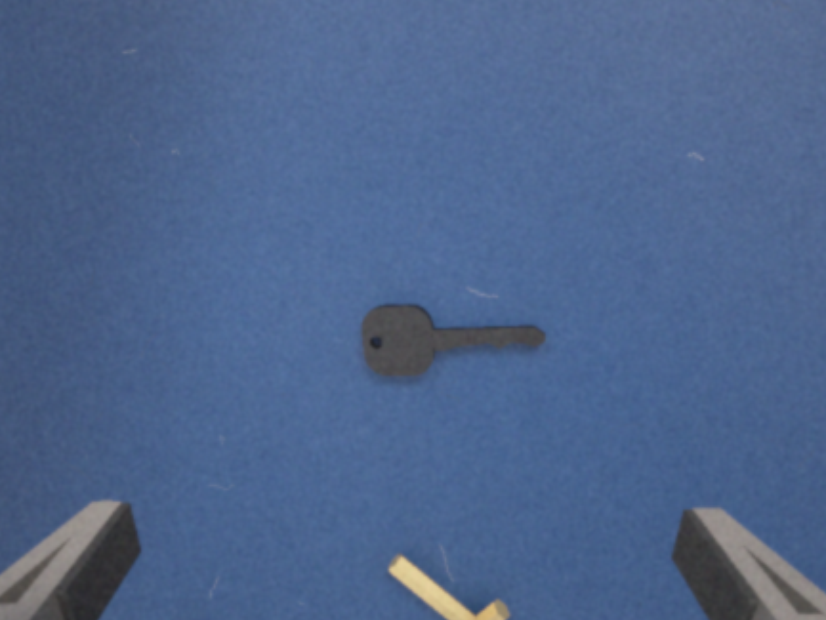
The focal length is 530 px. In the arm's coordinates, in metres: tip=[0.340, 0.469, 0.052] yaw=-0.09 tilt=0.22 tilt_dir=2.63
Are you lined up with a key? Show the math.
Key: pixel (422, 340)
Going straight down, the gripper lands at: (459, 364)
Error right in the picture ≈ -0.011 m
Error up in the picture ≈ 0.008 m
Picture right, in the arm's axes = (cos(yaw), sin(yaw)) = (cos(-0.09), sin(-0.09)) = (0.996, -0.090)
Picture up, in the arm's axes = (-sin(yaw), cos(yaw)) = (0.090, 0.996)
Move = error right × picture right + error up × picture up = -0.011 × (0.996, -0.090) + 0.008 × (0.090, 0.996) = (-0.010, 0.009) m
Goal = tip + move = (0.340, 0.469) + (-0.010, 0.009) = (0.330, 0.478) m
Length of the move = √((-0.010)² + 0.009²) = 0.013 m
Lined up (within 0.02 m)? 0.013 < 0.02, so yes
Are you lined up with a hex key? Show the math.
Hex key: pixel (449, 601)
Going straight down, the gripper lands at: (459, 364)
Error right in the picture ≈ 0.001 m
Error up in the picture ≈ -0.084 m
Picture right, in the arm's axes = (cos(yaw), sin(yaw)) = (cos(-0.09), sin(-0.09)) = (0.996, -0.090)
Picture up, in the arm's axes = (-sin(yaw), cos(yaw)) = (0.090, 0.996)
Move = error right × picture right + error up × picture up = 0.001 × (0.996, -0.090) + (-0.084) × (0.090, 0.996) = (-0.007, -0.084) m
Goal = tip + move = (0.340, 0.469) + (-0.007, -0.084) = (0.333, 0.385) m
Length of the move = √((-0.007)² + (-0.084)²) = 0.084 m
Lined up (within 0.02 m)? 0.084 ≥ 0.02, so no
